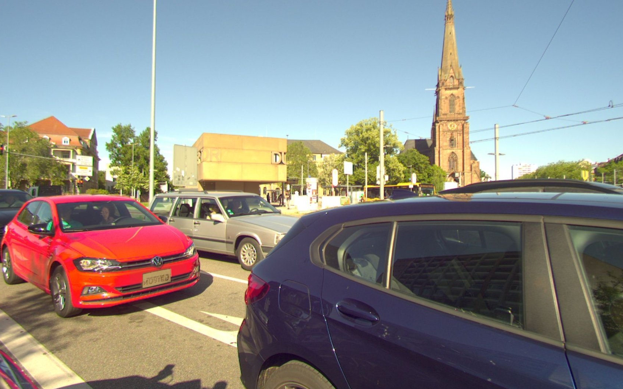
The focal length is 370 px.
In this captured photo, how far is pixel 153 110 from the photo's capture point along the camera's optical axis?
16.1 m

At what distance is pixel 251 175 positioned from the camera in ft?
128

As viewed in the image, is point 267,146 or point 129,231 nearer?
point 129,231

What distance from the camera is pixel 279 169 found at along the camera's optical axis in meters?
40.4

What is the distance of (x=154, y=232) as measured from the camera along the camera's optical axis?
16.6 ft

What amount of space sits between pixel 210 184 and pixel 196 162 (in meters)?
26.4

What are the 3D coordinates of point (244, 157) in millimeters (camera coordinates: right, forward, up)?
(-7101, 38862, 3850)

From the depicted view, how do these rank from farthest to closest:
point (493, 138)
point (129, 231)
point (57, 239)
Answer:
point (493, 138), point (129, 231), point (57, 239)

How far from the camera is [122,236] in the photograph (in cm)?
465

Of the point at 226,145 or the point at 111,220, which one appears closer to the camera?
the point at 111,220

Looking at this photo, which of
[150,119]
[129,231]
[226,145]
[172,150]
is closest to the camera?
[129,231]

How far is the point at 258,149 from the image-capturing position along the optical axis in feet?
130

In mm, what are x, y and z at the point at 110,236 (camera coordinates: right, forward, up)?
(-2529, 4571, -513)

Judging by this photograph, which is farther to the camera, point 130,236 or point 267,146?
point 267,146

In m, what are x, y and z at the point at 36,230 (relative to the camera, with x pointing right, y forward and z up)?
(-3.61, 4.73, -0.45)

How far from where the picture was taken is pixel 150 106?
52.5ft

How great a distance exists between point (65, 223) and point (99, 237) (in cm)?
158

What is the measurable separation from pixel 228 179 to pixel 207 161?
2.76 meters

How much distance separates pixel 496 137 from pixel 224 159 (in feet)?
82.9

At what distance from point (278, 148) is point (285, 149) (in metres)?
0.83

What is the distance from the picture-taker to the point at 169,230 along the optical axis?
5.33m

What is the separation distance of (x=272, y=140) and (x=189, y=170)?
83.9 feet

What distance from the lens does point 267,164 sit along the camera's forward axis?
3991 cm
